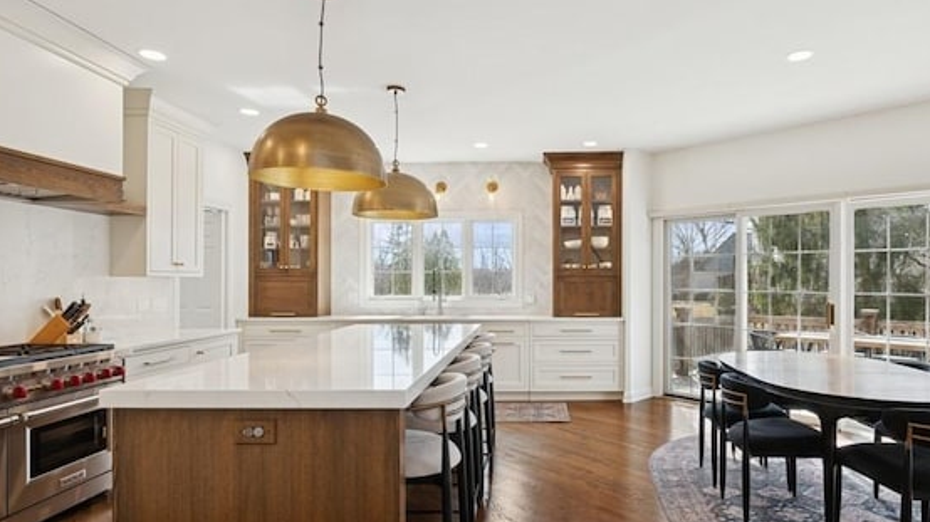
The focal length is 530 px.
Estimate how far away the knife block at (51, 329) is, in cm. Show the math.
Edge pixels: (28, 340), (67, 340)
True size ≈ 23.4 cm
Size in the image = 67 − 28 = 39 px
Distance = focal length × true size ÷ size in the image = 530 × 23.4 ÷ 39 = 318.0 cm
